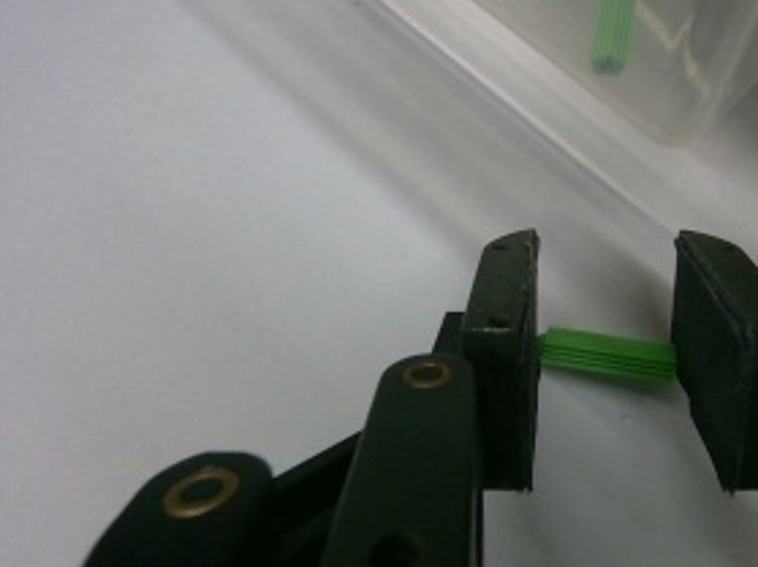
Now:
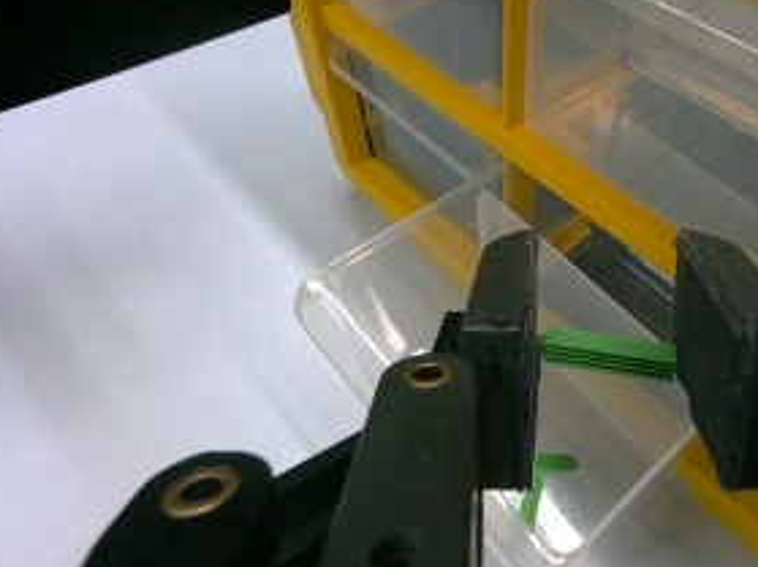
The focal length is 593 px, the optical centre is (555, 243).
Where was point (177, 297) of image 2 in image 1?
out of view
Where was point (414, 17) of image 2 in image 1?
out of view
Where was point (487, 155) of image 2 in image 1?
out of view
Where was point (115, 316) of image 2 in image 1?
out of view
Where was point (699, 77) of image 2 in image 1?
out of view
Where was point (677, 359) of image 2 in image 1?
on the gripper
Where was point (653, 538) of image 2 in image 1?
out of view
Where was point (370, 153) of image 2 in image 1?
out of view
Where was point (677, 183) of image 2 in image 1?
out of view
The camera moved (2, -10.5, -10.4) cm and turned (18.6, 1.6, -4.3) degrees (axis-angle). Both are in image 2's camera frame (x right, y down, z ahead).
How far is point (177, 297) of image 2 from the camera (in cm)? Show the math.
Match in image 1: out of view, so can't triangulate
Depth by eye ≈ 30.2 cm
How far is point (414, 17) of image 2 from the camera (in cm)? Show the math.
Match in image 1: out of view, so can't triangulate
Depth by eye ≈ 23.2 cm
